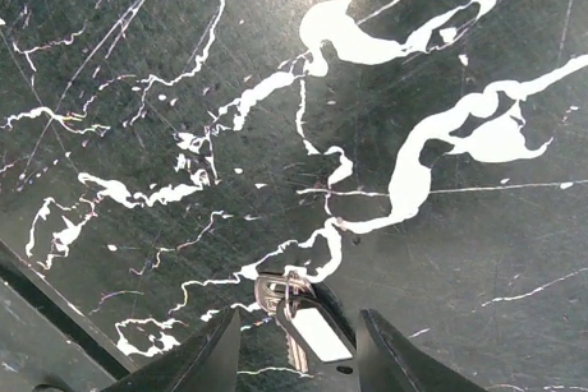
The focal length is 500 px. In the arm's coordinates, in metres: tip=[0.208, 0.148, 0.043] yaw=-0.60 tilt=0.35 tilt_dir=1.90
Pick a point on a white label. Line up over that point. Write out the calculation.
White label: pixel (308, 322)
Spot straight below the gripper: (324, 257)
Offset right in the picture: about -0.005 m
Offset up in the picture: about -0.029 m
Picture right, in the arm's axes = (cos(yaw), sin(yaw)) = (cos(-0.60), sin(-0.60)) = (0.825, -0.565)
Picture up, in the arm's axes = (-sin(yaw), cos(yaw)) = (0.565, 0.825)
Move = offset right * picture right + offset up * picture up = -0.005 * (0.825, -0.565) + (-0.029) * (0.565, 0.825) = (-0.021, -0.021) m
Goal = tip + move = (0.208, 0.148) + (-0.021, -0.021) = (0.187, 0.127) m
Length of the move = sqrt((-0.021)^2 + (-0.021)^2) = 0.030 m
Lined up before moving (within 0.02 m)? 0.030 >= 0.02, so no
